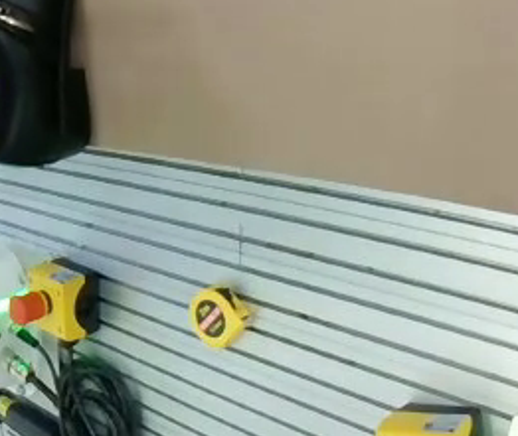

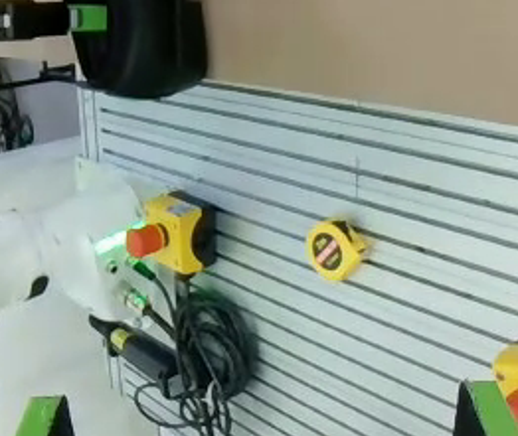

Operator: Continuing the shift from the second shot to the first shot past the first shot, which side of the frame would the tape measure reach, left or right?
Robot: Left.
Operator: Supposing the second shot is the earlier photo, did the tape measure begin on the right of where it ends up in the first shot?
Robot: Yes.
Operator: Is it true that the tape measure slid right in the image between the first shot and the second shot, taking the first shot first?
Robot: Yes.
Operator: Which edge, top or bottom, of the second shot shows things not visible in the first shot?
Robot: Bottom.
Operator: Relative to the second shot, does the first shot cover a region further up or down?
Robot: Up.
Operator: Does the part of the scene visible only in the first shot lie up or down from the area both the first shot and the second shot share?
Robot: Up.
